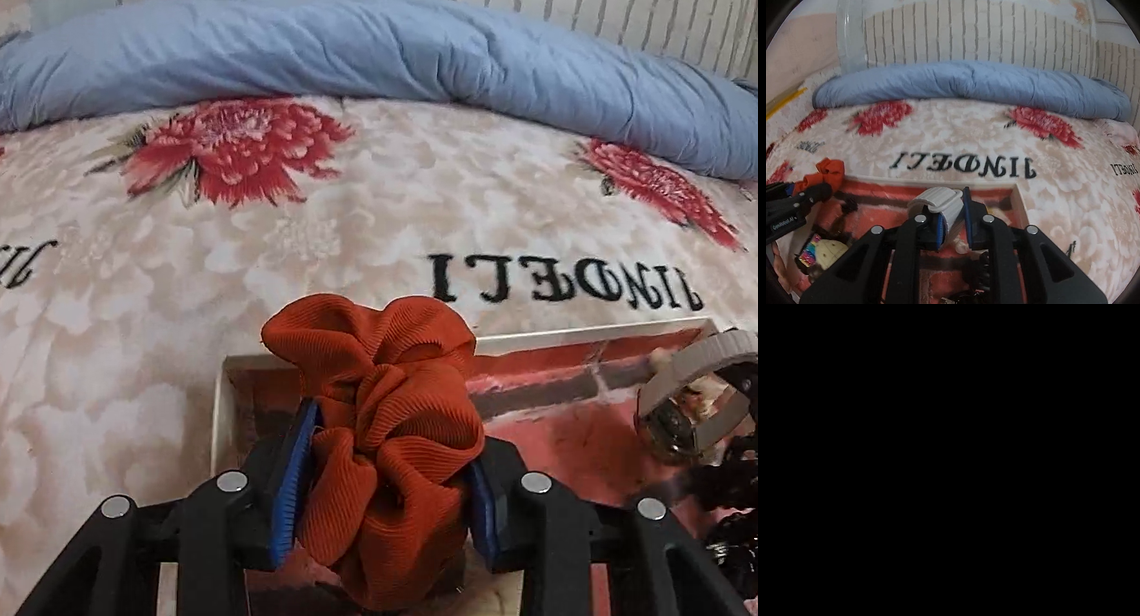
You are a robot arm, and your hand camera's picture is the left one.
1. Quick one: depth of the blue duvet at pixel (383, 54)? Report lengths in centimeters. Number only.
45.6
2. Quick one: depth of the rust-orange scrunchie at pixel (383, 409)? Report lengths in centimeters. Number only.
9.6
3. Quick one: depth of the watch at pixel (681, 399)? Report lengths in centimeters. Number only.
19.4
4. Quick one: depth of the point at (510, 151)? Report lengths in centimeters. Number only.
43.3
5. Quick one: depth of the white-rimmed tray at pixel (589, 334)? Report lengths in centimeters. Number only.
20.6
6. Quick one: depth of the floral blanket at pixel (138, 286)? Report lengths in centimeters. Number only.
23.0
